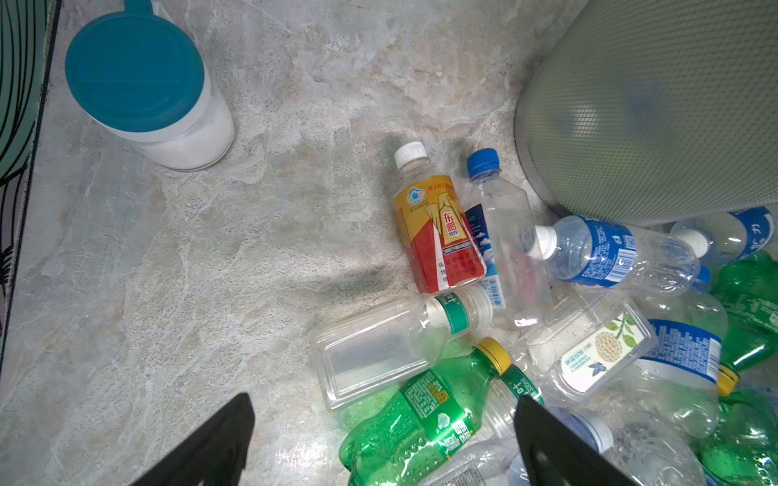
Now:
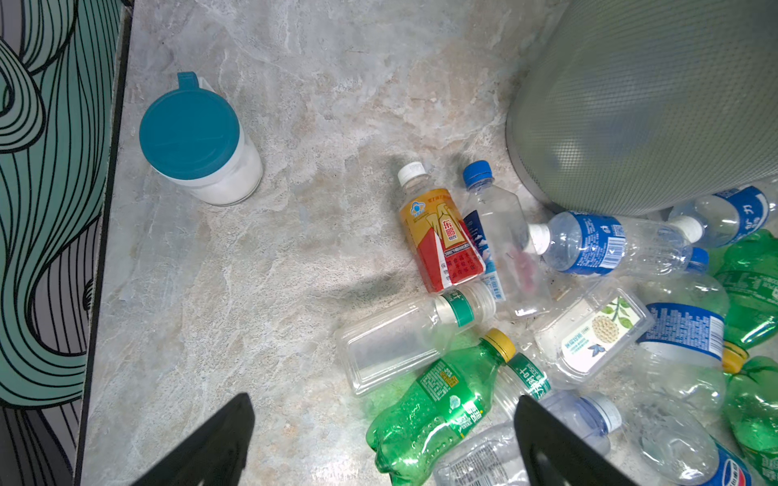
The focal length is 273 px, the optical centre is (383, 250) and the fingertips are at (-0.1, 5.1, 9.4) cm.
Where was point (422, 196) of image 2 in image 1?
[422, 182]
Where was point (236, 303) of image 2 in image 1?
[193, 289]
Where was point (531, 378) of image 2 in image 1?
[525, 394]
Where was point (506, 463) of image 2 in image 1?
[489, 479]
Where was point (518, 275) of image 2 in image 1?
[517, 280]
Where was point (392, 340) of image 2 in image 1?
[375, 342]
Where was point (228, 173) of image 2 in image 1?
[187, 129]
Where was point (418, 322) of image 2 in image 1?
[405, 324]
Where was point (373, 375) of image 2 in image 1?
[353, 386]
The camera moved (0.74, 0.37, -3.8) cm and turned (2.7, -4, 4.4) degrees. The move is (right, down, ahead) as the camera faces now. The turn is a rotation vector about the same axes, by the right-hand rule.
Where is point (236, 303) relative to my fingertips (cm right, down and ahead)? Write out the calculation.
Match in image 1: (193, 289)
Lens distortion: small
With the camera's turn undone = (193, 289) rotated by (-2.7, 4, -4.4) degrees = (222, 313)
Parallax in x = 222 - 236 = -14 px
Pixels from centre = 222 - 383 = -161 px
Depth = (focal length * move right - pixels from centre * move ahead) / parallax = (273 * 0.74 - (-161) * (-3.8)) / (-14) = (202.02 - 611.8) / (-14) = -409.78 / (-14) = 29.3 cm
Right of the camera ~ -15.7 cm
Down from the camera ~ 5.3 cm
Offset = (right, down, depth) - fingertips = (-15.7, 5.3, 29.3) - (-0.1, 5.1, 9.4) = (-15.6, 0.2, 19.9) cm
Between the fingers? no
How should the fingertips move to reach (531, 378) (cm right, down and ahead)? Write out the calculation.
Match in image 1: (525, 394)
Lens distortion: small
With the camera's turn undone = (525, 394) rotated by (-2.7, 4, -4.4) degrees = (566, 404)
Parallax in x = 566 - 531 = 35 px
Pixels from centre = 566 - 383 = 183 px
Depth = (focal length * move right - pixels from centre * move ahead) / parallax = (273 * 0.74 - 183 * (-3.8)) / 35 = (202.02 - (-695.4)) / 35 = 897.42 / 35 = 25.6 cm
Right of the camera ~ 14.0 cm
Down from the camera ~ 11.2 cm
Offset = (right, down, depth) - fingertips = (14.0, 11.2, 25.6) - (-0.1, 5.1, 9.4) = (14.1, 6.1, 16.2) cm
Between the fingers? no
